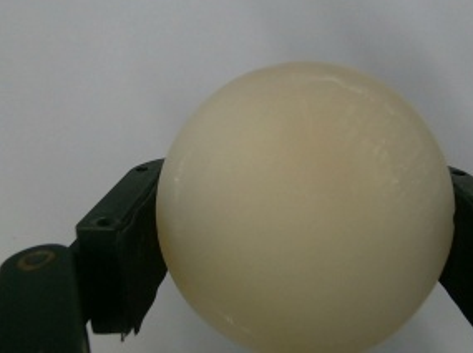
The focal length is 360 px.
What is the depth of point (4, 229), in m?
0.153
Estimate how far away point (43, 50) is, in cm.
16.2
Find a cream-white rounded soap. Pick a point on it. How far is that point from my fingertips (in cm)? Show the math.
Where the fingertips would meet: pixel (286, 174), depth ≈ 11.2 cm
Cream-white rounded soap: pixel (306, 198), depth ≈ 6.9 cm
Forward = object depth - fingertip depth = 6.9 - 11.2 = -4.3 cm
Right of the fingertips ≈ 0.0 cm
Down from the fingertips ≈ 0.2 cm
Straight-line distance = sqrt(forward^2 + right^2 + down^2) = sqrt((-4.3)^2 + 0.0^2 + 0.2^2) = 4.3 cm
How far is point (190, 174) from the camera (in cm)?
7.4
